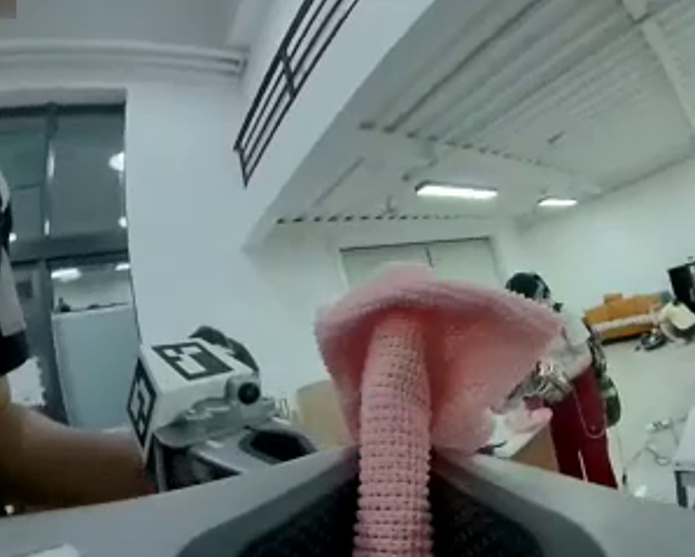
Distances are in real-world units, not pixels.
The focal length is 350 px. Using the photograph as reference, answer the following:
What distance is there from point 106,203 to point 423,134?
3604 mm

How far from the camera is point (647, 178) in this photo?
4591 millimetres

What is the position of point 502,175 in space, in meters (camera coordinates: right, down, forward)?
(1.941, -1.309, 4.089)

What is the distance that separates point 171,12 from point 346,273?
3984 mm

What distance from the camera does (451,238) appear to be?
5.965 m

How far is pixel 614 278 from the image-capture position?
5.274 m

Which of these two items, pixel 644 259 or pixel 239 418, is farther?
pixel 644 259

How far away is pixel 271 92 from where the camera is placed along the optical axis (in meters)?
3.284

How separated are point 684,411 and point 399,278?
3.815m

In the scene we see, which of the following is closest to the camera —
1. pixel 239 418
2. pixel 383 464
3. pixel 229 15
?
pixel 383 464

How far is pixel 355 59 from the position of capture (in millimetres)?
1848

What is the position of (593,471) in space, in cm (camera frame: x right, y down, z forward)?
(141.8, 116.5, 163.3)

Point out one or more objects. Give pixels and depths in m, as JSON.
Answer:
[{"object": "knitted pink cloth", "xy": [409, 339], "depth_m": 0.102}]

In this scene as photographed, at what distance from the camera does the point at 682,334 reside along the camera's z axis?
3.855m

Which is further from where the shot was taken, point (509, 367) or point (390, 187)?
point (390, 187)

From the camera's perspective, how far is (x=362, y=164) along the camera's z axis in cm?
332.7

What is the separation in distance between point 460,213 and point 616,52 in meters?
3.787

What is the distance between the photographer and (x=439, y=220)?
19.250 ft
